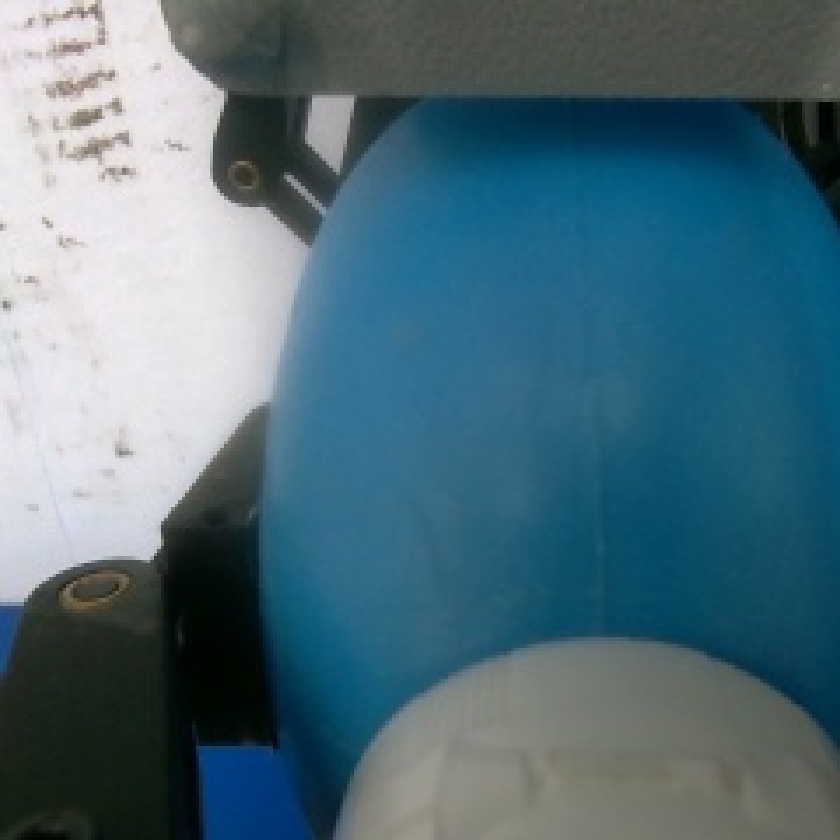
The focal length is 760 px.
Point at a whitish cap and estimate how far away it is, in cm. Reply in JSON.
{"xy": [603, 743], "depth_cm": 5.2}
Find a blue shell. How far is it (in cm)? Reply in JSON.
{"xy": [579, 435], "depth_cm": 6.4}
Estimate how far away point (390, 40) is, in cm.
6.3
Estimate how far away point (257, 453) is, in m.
0.09
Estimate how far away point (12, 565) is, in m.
0.36
